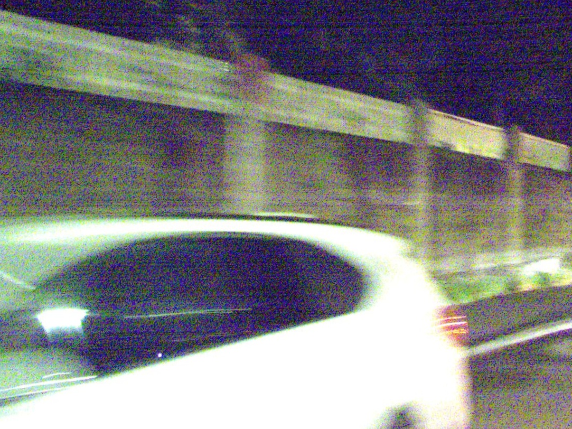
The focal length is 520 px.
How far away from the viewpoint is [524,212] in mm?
11848

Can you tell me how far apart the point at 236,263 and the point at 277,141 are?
4133 millimetres

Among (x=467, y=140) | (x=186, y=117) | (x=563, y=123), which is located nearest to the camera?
(x=186, y=117)

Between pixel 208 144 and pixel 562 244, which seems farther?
pixel 562 244

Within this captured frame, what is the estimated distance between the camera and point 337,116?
8105mm

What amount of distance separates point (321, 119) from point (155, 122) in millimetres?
2763

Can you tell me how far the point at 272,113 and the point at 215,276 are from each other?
14.1 ft

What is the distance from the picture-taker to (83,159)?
5449mm

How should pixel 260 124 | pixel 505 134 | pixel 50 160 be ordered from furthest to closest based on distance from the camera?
1. pixel 505 134
2. pixel 260 124
3. pixel 50 160

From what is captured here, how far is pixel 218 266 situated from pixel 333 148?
474 centimetres

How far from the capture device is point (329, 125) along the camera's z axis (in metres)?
7.97

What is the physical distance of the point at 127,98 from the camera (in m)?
6.10

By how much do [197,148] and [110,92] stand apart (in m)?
1.14

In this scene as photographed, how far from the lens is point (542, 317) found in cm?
829

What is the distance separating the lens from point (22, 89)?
5.09 meters

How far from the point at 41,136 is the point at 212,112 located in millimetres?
2165

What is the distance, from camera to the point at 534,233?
1212cm

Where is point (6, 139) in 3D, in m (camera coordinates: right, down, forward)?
(-2.66, -0.69, 4.99)

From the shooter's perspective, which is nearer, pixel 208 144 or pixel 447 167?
pixel 208 144

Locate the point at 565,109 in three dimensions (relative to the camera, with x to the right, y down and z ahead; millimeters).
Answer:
(7710, -2778, 14575)

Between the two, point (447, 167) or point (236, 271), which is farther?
point (447, 167)

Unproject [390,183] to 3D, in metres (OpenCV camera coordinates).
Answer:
(1.71, -0.49, 8.66)

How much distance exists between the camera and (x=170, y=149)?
20.1ft
